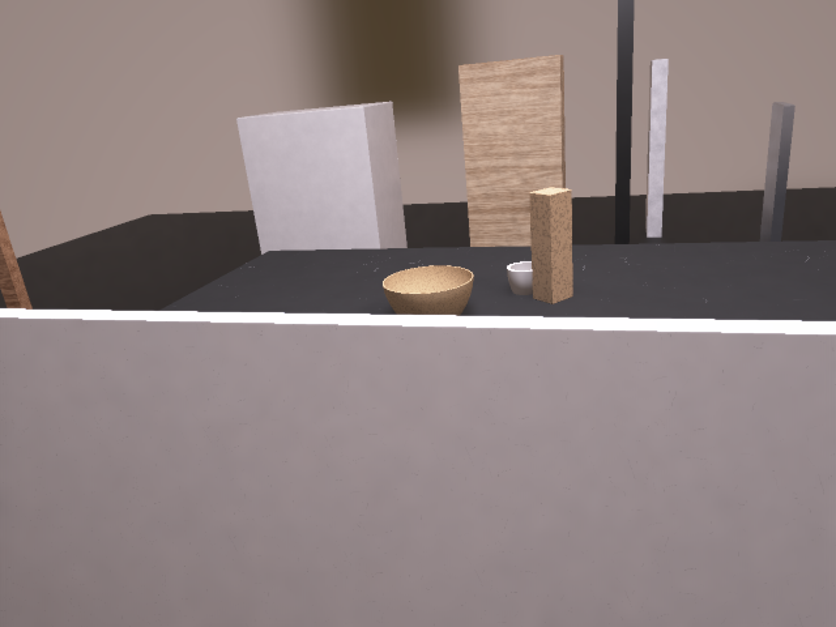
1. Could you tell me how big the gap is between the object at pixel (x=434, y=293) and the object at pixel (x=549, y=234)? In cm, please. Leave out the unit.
9.0
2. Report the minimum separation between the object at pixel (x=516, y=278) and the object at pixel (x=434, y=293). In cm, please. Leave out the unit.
7.4
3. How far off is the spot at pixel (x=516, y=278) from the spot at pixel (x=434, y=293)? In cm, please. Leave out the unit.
16.8
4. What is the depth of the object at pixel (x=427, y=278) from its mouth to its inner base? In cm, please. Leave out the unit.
5.3
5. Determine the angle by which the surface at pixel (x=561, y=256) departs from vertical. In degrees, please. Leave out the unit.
0
